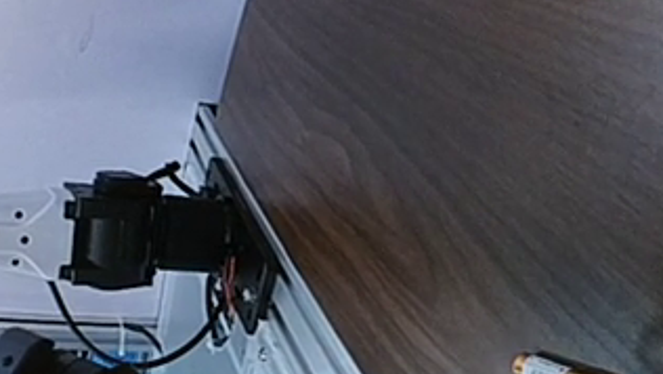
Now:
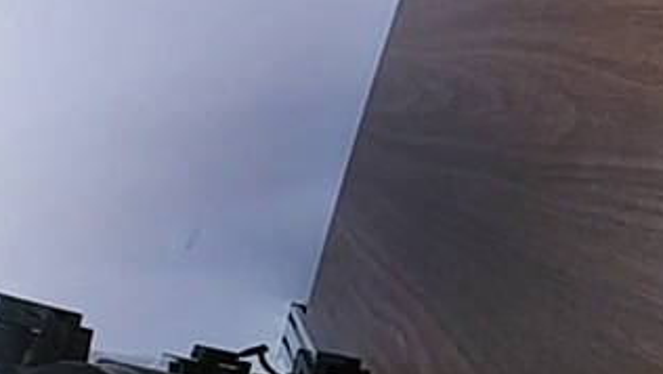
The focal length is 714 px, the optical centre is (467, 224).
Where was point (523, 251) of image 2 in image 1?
[518, 63]
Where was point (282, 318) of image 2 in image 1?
[188, 120]
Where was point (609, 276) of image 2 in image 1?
[654, 112]
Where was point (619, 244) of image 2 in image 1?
out of view
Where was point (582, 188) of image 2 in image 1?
out of view
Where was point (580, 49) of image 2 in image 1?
out of view
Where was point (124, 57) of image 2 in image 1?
out of view
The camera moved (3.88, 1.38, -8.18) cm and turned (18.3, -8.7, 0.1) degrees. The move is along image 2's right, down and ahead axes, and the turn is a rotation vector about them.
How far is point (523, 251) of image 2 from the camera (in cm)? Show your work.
In image 1: (518, 63)
Lens distortion: small
Without the rotation = (518, 63) rotated by (-18.3, 8.7, -0.1) degrees = (628, 293)
Disparity in x = 628 − 523 = 105 px
Pixels from centre = 628 − 467 = 161 px
Depth = (focal length × move right − pixels from centre × move ahead) / disparity = (714 × 3.88 − 161 × (-8.18)) / 105 = (2770.32 − (-1316.98)) / 105 = 4087.3 / 105 = 38.9 cm
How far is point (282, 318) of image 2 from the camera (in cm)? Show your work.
In image 1: (188, 120)
Lens distortion: too large to triangulate
Estimated depth ≈ 83.6 cm
